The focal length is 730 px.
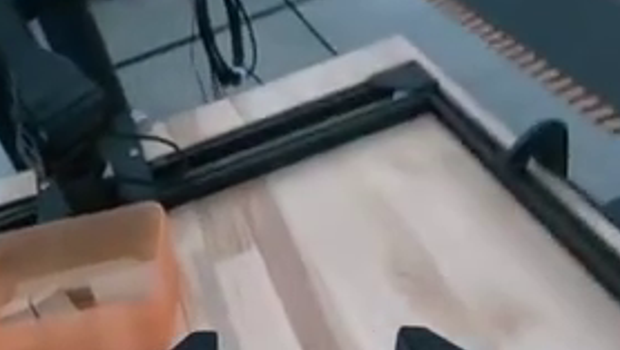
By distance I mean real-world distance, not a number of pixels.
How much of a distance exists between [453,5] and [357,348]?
284.5 centimetres

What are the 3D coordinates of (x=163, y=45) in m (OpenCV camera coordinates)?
(-0.665, -0.578, 3.269)

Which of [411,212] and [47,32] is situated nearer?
[411,212]

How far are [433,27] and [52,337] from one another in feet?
8.934

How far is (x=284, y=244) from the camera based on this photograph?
67.4 centimetres

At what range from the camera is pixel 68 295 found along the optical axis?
64.0cm

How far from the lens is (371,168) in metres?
0.745

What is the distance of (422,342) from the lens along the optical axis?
0.327 feet

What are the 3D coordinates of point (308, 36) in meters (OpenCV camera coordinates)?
(-0.016, -0.598, 3.246)

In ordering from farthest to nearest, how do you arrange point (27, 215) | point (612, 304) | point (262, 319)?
point (27, 215) > point (262, 319) > point (612, 304)

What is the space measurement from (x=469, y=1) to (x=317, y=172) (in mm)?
2656

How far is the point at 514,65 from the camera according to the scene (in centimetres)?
274.9

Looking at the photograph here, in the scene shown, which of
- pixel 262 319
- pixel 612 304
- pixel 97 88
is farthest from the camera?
pixel 97 88

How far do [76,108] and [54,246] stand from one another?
131 millimetres

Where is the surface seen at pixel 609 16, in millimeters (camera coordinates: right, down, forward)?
(1109, -583, 2888)

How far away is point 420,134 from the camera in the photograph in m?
0.775

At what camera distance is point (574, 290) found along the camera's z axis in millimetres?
568

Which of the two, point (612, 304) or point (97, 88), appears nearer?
point (612, 304)

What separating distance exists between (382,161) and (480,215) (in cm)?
13.0

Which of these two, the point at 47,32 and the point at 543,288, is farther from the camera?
the point at 47,32

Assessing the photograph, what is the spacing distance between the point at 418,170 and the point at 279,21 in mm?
2804

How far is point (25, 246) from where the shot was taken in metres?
0.652

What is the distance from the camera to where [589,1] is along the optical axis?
3014 millimetres
